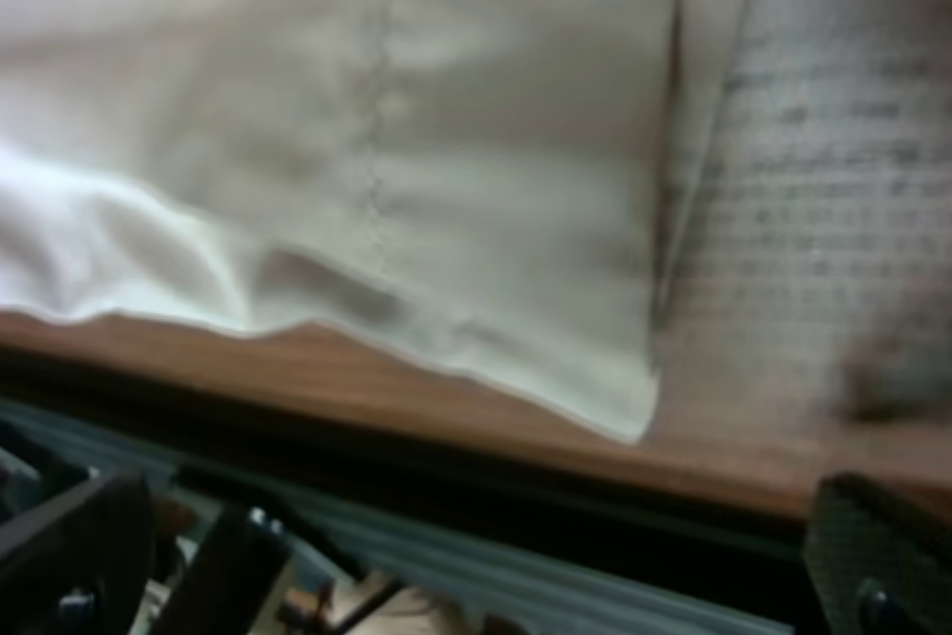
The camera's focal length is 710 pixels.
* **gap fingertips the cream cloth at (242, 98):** 64 mm
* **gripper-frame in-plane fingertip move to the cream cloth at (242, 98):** left 32 mm, up 50 mm
